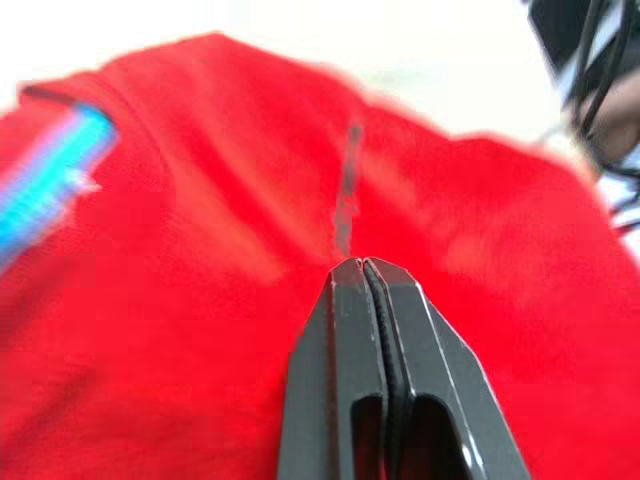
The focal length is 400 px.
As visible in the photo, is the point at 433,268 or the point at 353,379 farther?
the point at 433,268

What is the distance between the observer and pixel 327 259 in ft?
0.39

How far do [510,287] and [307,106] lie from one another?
0.316ft

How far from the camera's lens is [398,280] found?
0.07m

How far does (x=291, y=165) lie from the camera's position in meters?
0.14

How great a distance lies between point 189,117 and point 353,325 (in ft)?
0.35

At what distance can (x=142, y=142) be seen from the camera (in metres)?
0.13

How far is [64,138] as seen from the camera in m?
0.12

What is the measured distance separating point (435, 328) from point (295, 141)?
3.84 inches

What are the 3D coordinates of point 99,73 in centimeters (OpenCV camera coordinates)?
(-7.8, -5.9, 14.1)

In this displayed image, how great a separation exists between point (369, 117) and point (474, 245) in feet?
0.21

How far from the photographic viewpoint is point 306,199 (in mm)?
132

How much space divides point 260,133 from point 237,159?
17 mm

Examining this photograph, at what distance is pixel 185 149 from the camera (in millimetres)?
132

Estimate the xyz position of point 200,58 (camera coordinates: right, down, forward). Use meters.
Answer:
(-0.047, -0.072, 0.157)

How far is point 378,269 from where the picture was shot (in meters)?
0.08

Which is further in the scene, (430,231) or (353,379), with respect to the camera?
(430,231)

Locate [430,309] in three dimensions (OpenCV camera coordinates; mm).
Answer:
(20, 13, 70)

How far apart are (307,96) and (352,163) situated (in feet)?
0.12

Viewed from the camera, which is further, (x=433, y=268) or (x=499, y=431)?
(x=433, y=268)

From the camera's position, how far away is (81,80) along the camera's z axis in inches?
5.35
